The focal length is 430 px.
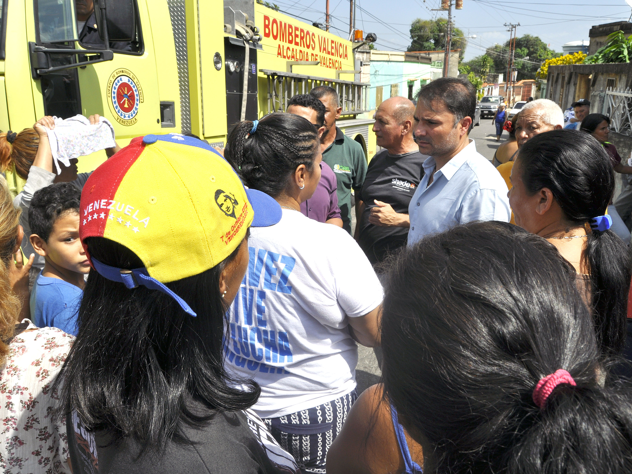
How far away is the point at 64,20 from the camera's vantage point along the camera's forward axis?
2.86 metres

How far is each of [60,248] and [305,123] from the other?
1.21 m

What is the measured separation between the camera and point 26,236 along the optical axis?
2545 mm

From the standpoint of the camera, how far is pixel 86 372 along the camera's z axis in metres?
0.87

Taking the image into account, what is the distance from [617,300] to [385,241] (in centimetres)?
163

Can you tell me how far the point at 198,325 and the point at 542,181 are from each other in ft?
4.61

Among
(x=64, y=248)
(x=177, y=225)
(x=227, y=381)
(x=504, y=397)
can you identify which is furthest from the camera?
(x=64, y=248)

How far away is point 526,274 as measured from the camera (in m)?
0.76

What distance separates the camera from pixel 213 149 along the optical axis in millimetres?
1000

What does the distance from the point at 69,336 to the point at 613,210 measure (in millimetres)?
3556

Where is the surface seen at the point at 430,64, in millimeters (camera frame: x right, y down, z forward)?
(10341, -15633, 39092)

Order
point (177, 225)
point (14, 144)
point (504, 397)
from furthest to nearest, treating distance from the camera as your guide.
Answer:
point (14, 144), point (177, 225), point (504, 397)

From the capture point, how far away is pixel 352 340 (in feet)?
5.15

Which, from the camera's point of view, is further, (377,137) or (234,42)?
(234,42)

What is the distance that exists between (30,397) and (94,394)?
15.4 inches

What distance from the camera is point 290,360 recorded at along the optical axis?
144 centimetres

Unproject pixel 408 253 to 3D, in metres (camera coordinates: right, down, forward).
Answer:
(0.21, 0.04, 0.96)

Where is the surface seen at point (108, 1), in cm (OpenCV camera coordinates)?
(-150, -170, 311)

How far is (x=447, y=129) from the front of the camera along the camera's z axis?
8.44 feet

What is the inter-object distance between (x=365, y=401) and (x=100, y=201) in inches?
28.3

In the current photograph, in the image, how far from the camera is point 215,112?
171 inches

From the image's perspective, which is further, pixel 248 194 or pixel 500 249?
pixel 248 194

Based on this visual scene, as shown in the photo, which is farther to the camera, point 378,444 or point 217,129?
point 217,129
